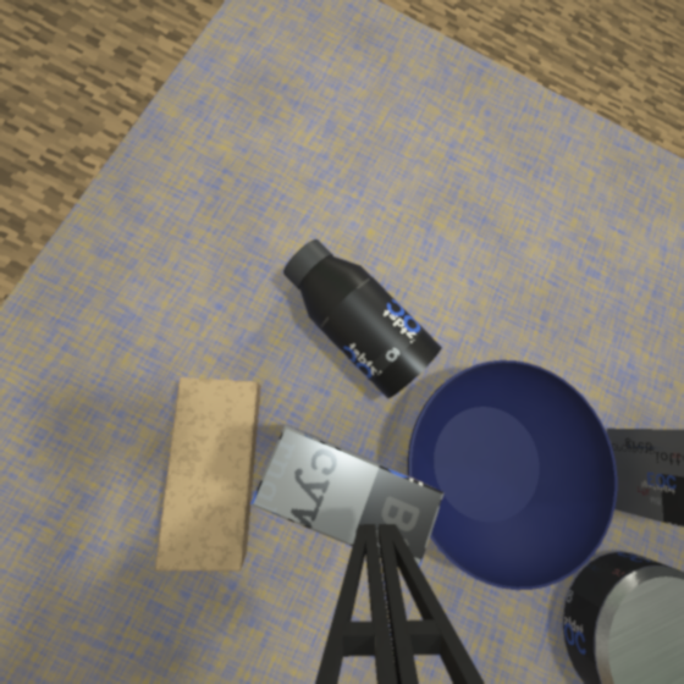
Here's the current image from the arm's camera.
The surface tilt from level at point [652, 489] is 90 deg.
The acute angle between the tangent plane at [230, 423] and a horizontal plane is 0 deg.
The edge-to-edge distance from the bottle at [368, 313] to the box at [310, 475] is 1.4 inches.
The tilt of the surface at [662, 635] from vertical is 90 deg.
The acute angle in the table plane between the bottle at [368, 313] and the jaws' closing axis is 46 deg.
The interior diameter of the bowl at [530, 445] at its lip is 4.7 inches.
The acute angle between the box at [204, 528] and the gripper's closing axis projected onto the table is 87 deg.
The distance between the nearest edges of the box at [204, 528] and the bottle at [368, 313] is 1.9 inches.
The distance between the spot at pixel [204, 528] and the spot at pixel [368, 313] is 5.5 inches.
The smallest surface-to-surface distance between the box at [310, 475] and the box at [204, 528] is 0.4 inches.
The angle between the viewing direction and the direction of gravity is 13 deg.
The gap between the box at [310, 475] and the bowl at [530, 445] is 0.5 inches.
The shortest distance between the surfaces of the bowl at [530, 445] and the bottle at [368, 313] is 0.6 inches.
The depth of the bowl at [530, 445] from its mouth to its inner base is 1.3 inches.
